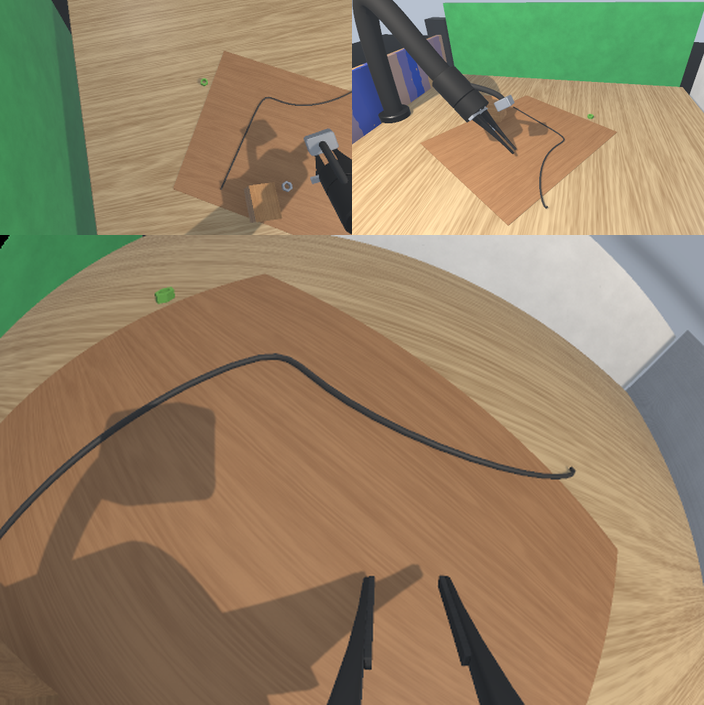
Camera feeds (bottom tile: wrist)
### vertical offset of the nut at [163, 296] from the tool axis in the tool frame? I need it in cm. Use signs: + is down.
-17.6

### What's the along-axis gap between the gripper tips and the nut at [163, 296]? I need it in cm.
9.1

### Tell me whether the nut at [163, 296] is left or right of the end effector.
left

